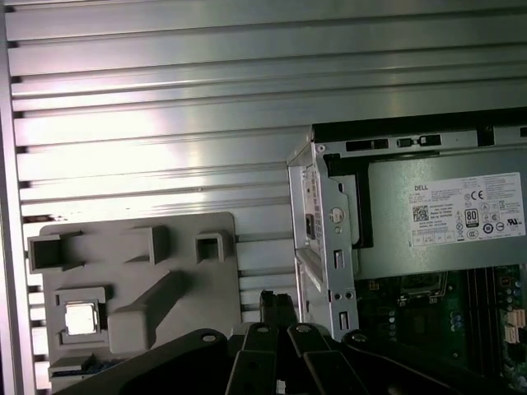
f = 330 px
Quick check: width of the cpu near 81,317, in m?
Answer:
Best guess: 0.034 m.
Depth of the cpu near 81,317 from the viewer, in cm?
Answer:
35.0 cm.
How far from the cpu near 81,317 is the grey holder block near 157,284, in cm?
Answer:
About 11.5 cm.
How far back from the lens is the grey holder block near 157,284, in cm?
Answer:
I'd say 30.9 cm.
